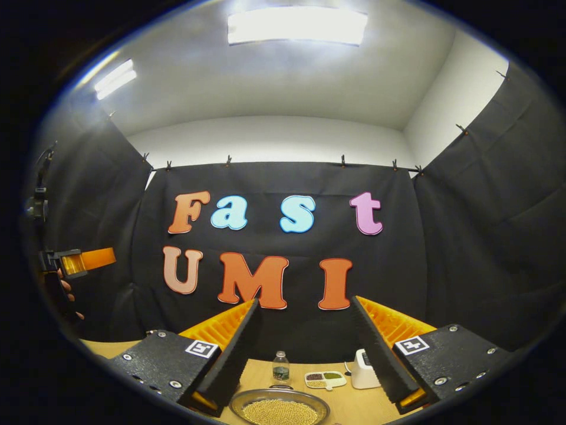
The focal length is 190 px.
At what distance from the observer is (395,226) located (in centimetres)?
96.2

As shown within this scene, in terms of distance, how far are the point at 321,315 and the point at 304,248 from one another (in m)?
0.41

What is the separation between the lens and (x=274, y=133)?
2647 mm

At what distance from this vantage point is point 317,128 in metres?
2.75

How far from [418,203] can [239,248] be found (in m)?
1.21

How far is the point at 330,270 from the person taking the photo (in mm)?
876

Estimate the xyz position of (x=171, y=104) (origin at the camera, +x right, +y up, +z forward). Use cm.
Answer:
(-199.7, 208.9, 231.5)

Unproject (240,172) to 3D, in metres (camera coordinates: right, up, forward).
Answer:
(-0.294, 0.309, 1.233)

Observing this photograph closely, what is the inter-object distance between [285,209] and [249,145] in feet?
6.26

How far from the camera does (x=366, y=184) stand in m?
1.13

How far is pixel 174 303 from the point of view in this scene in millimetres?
819

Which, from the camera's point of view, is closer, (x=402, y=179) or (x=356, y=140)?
(x=402, y=179)

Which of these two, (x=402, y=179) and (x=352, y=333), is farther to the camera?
(x=402, y=179)

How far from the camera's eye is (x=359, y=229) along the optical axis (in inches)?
38.17

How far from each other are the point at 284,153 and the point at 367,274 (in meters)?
2.16

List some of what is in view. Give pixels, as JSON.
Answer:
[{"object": "pot", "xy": [278, 409]}, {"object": "table", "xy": [338, 408]}, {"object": "small tray", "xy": [326, 379]}]

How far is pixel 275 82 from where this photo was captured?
7.070ft

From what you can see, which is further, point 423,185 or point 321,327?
point 423,185
